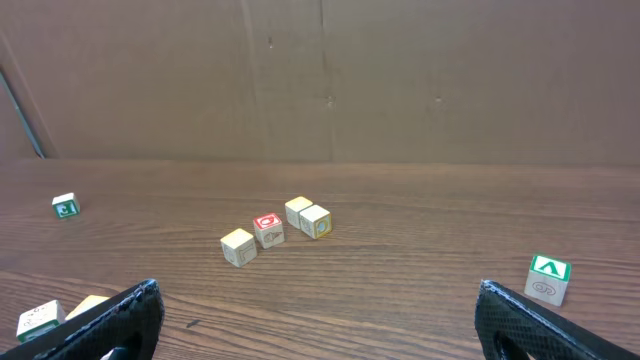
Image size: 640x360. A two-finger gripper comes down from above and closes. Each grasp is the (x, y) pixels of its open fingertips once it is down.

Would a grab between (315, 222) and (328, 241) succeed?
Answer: No

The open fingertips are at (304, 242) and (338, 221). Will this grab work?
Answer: Yes

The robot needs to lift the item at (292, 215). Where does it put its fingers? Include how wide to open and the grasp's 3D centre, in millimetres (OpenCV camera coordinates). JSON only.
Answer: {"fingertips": [[306, 239], [336, 224]], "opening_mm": 48, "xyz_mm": [6, 69, 424]}

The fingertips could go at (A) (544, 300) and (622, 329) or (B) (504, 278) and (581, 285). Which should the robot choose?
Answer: B

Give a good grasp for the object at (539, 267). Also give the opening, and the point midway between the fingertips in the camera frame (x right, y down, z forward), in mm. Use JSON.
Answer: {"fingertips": [[514, 277], [578, 298]], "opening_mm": 51, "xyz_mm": [216, 103, 305]}

